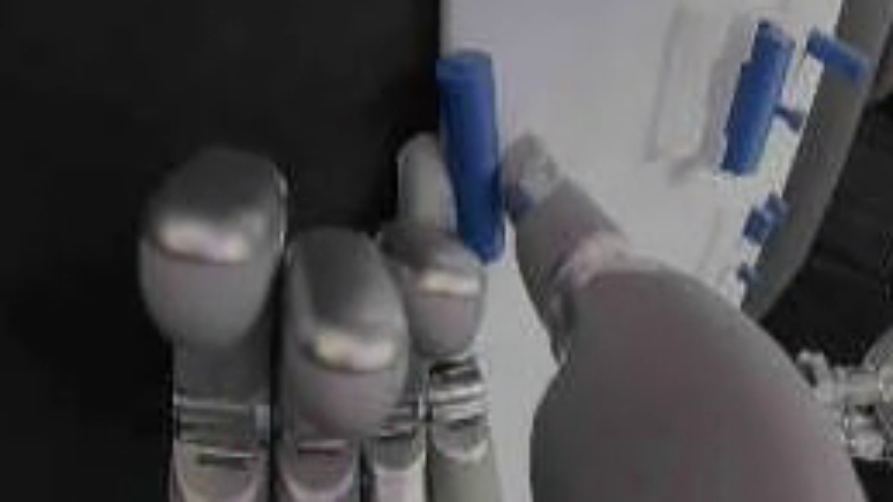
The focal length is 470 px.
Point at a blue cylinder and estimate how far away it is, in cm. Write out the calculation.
Location: (759, 91)
Edges: (735, 174), (776, 28)
Size in the image = √((776 - 735)² + (174 - 28)²) = 152 px
True size ≈ 6.2 cm
Depth = focal length × true size / size in the image = 470 × 6.2 / 152 = 19.2 cm
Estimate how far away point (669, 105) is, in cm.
18.9
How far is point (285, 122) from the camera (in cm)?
10.1
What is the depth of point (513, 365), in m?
0.209
